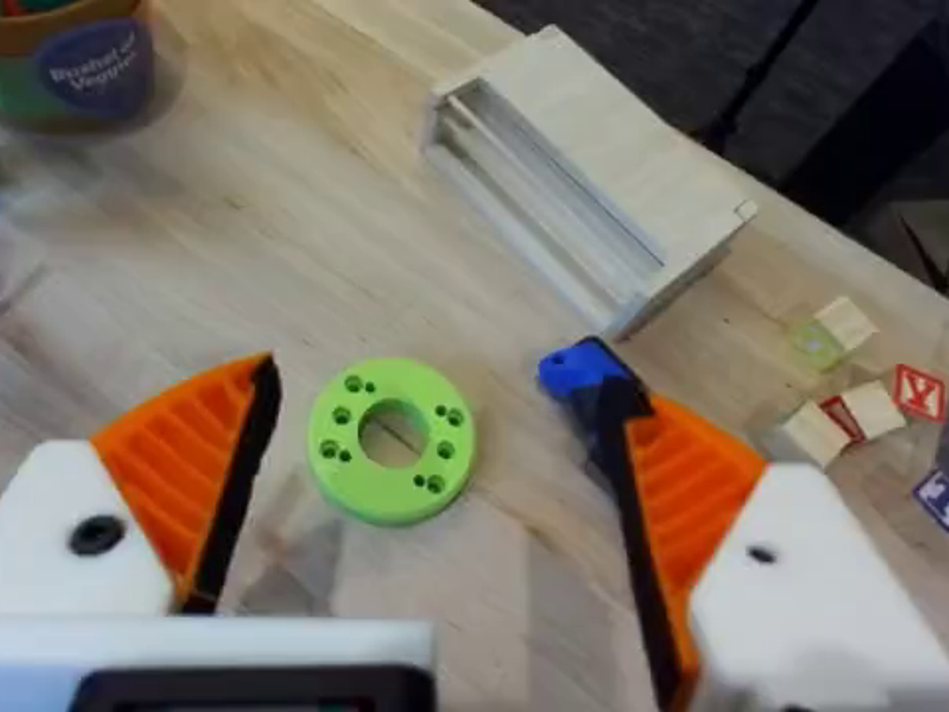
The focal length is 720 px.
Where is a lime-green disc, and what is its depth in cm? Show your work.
Pixel: (394, 495)
Opposite edges: (391, 360), (391, 525)
Span in the image = 525 - 360 = 165 px
True span ≈ 8.7 cm
Depth = focal length · true span / span in the image = 720 · 8.7 / 165 = 38.0 cm
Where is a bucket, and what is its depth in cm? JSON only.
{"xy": [50, 68], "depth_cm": 39.0}
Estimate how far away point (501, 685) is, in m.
0.348
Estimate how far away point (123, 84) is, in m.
0.433
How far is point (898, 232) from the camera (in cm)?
157.5
